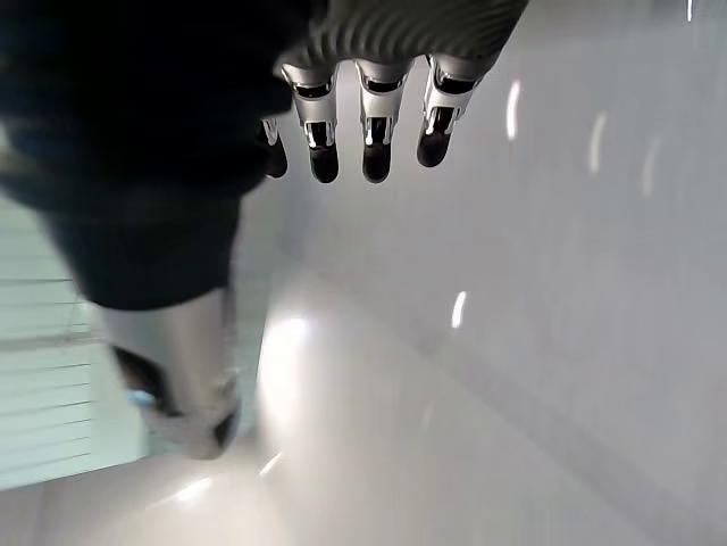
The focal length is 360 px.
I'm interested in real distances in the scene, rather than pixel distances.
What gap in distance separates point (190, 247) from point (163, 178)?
1.3 centimetres

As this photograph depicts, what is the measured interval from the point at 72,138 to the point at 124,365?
2.49 inches

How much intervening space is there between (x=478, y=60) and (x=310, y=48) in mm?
52

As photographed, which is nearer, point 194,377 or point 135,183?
point 135,183

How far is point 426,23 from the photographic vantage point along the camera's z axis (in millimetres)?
74

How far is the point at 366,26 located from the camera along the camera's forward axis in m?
0.072

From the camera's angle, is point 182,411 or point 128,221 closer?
point 128,221

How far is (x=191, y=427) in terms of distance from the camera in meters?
0.136

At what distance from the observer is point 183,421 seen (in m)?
0.131

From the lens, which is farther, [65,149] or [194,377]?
[194,377]

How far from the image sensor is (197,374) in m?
0.095

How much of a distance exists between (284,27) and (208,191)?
0.085 feet

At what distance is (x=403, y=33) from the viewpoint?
0.075m

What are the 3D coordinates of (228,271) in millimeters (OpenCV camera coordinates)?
(-24, -4, 73)

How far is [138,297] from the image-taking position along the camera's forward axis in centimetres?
6.4

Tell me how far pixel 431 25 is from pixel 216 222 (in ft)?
0.195

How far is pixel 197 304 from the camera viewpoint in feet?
0.233

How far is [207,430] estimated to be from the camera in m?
0.142

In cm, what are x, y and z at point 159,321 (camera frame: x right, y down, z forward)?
(-3.6, 0.6, 7.0)

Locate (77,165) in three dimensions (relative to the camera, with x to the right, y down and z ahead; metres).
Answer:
(-0.035, -0.016, 0.046)
